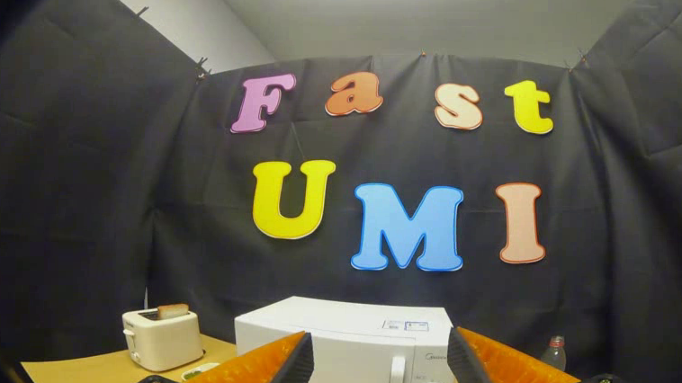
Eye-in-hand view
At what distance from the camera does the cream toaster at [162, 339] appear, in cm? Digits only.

53.1

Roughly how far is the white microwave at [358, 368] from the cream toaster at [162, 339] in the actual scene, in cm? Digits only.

49.7

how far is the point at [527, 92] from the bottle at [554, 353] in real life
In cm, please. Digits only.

111.1

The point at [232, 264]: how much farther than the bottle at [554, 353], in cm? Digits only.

59.3

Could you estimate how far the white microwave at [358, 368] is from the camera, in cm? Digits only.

39.1

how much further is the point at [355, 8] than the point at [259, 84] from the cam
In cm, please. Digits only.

76.2

